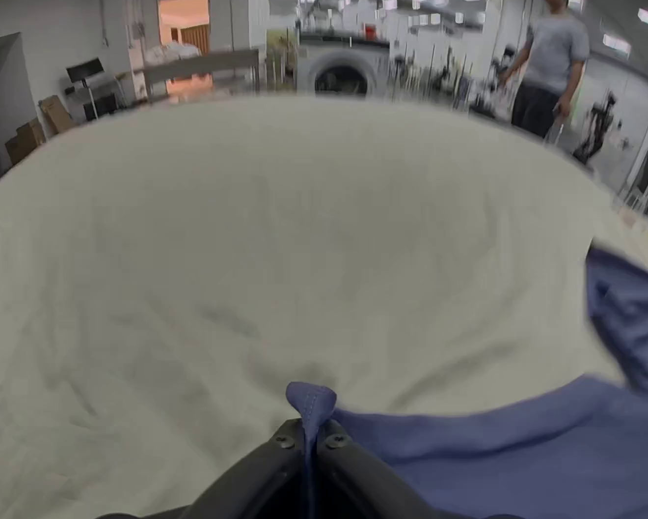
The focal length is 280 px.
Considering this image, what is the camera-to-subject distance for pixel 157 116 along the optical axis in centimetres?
58.2

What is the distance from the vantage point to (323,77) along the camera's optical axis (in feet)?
5.387

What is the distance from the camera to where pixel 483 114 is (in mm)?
3794

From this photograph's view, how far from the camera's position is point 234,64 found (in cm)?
144.5

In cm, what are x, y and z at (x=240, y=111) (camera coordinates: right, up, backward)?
(-18.0, 33.7, -55.5)

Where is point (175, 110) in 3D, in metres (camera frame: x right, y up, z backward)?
(-0.380, 0.409, -0.611)

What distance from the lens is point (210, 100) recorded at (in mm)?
692

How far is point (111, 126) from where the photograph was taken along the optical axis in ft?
1.891

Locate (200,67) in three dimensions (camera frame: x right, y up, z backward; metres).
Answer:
(-0.733, 1.224, -1.371)

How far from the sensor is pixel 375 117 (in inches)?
22.36

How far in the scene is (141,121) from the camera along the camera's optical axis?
0.555 metres

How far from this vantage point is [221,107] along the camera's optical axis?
596 millimetres

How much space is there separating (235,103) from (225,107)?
0.059 metres
